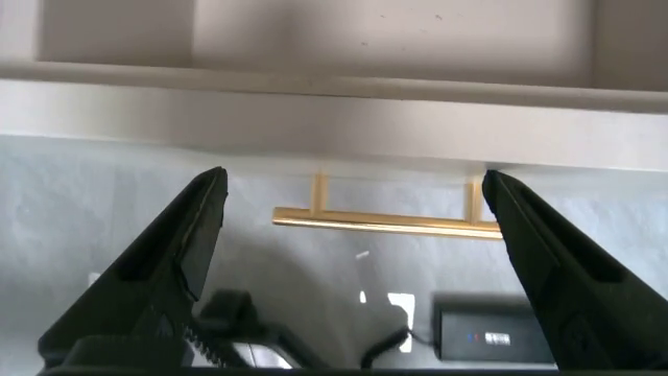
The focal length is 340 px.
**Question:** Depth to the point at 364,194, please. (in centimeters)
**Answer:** about 66.2 cm

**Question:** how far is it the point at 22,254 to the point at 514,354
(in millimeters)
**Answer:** about 996 mm

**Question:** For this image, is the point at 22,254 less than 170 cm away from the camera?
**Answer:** yes

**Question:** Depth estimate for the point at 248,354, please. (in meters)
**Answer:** about 0.408 m

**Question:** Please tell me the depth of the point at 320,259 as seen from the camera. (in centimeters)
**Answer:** about 65.8 cm

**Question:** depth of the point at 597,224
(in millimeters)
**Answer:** about 666 mm

